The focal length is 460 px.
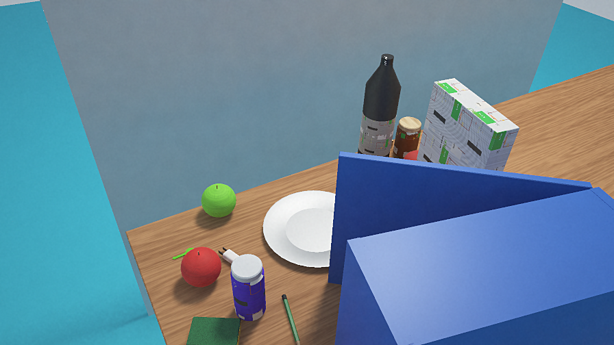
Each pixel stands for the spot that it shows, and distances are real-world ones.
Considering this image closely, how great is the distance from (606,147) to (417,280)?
1.127 m

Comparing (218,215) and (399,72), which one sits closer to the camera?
(218,215)

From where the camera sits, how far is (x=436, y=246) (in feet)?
1.958

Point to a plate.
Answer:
[301, 227]

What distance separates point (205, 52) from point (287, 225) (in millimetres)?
568

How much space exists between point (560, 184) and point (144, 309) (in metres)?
1.629

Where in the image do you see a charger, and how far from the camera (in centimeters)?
[229, 255], 98.7 centimeters

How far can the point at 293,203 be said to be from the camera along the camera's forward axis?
1.124 metres

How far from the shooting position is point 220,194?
3.455ft

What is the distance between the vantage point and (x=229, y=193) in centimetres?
106.8

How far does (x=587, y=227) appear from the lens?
63.0 cm

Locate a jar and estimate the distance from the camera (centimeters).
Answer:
[248,287], 80.9 centimeters

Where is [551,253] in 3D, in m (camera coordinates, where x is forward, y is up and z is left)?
(0.592, -0.105, -0.318)

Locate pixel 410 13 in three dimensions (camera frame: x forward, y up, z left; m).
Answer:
(1.599, 0.558, -0.361)

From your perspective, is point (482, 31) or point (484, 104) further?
point (482, 31)

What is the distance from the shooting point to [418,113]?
76.53 inches

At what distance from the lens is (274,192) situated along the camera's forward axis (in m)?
1.172

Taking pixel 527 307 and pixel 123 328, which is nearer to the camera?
pixel 527 307

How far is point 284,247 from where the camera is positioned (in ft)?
3.329

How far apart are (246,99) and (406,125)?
0.525 m
